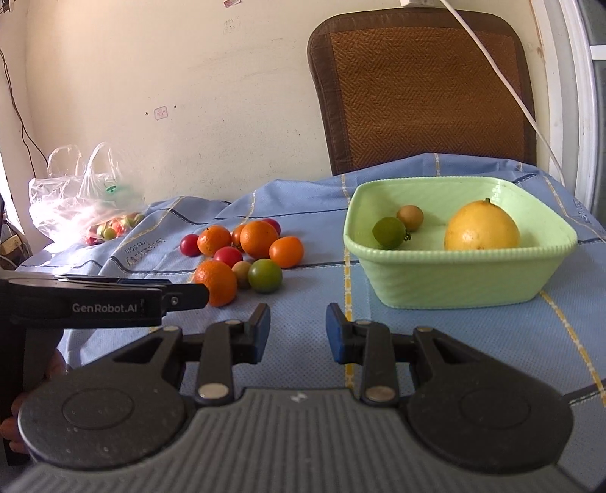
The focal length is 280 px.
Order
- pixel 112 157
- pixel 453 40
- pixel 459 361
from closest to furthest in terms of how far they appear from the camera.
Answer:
pixel 459 361, pixel 453 40, pixel 112 157

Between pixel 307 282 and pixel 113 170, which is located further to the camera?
pixel 113 170

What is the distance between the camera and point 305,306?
204 millimetres

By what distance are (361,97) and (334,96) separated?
4.2 centimetres

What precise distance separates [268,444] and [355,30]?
45.8 cm

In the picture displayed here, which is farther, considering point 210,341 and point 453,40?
point 453,40

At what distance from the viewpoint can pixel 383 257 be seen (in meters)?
0.148

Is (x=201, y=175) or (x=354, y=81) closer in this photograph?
(x=354, y=81)

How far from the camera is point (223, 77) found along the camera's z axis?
1.388 ft

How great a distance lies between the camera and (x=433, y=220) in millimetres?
276

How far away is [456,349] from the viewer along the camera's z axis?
70mm

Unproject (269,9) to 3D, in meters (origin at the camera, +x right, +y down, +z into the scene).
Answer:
(-0.044, -0.389, 0.350)

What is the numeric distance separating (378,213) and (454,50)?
0.306m

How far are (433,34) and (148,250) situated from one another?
0.530 metres

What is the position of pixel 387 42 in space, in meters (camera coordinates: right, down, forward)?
(0.134, -0.294, 0.322)

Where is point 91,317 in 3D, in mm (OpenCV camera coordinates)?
(-85, 31, 92)

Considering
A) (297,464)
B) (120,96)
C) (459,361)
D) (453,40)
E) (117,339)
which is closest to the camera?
(297,464)

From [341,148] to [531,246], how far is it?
0.322 meters

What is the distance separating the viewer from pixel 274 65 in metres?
0.399

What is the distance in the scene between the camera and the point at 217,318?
0.676 feet

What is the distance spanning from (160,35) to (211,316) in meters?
0.536

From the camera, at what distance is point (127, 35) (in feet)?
1.295

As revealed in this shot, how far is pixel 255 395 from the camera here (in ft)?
0.183
